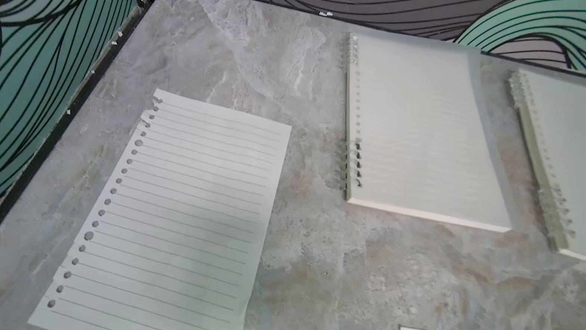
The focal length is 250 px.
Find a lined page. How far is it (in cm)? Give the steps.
Position in the image: (172, 229)
Endpoints: (94, 205), (260, 257)
Size in the image = √((260 − 94)² + (257 − 205)²) = 174 px
True size ≈ 14.8 cm
Distance from the camera = focal length × true size ÷ size in the image = 250 × 14.8 ÷ 174 = 21.3 cm
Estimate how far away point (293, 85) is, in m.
0.275
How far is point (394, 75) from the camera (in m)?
0.276
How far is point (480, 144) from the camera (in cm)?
24.5
